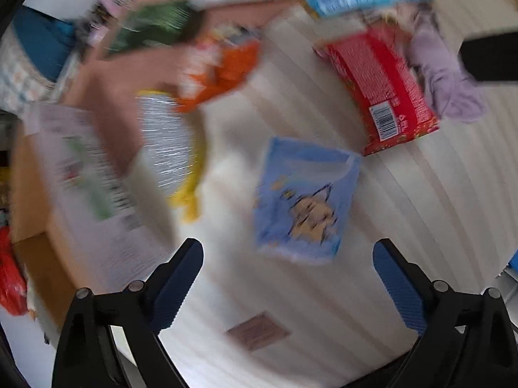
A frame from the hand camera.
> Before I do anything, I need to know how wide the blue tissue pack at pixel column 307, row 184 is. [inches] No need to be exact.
Just about 3 in.
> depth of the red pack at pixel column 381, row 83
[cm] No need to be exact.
I'd estimate 15 cm.
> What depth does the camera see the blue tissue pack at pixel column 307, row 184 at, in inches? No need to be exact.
The depth is 7 in.
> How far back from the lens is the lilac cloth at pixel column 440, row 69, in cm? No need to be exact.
About 15 cm.
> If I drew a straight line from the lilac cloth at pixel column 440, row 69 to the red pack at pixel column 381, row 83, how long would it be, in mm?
The distance is about 80 mm.
